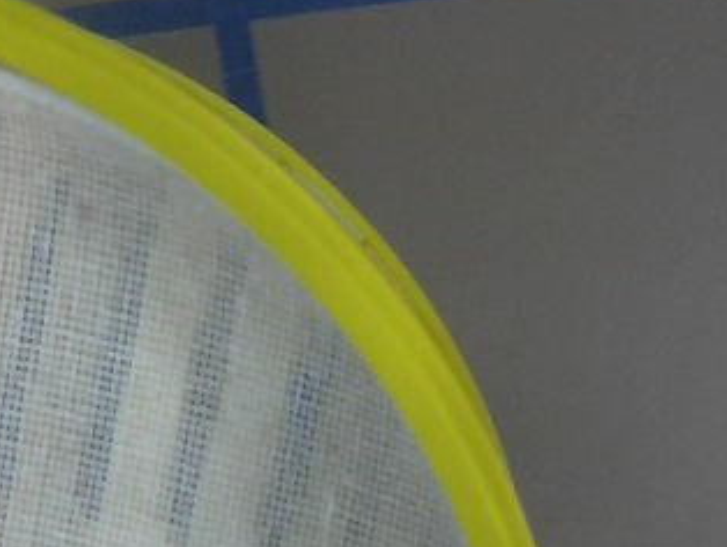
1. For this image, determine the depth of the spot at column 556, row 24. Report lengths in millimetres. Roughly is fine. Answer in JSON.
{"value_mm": 308}
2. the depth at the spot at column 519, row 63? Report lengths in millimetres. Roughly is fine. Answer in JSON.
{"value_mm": 308}
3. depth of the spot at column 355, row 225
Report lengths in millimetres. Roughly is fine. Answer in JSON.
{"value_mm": 147}
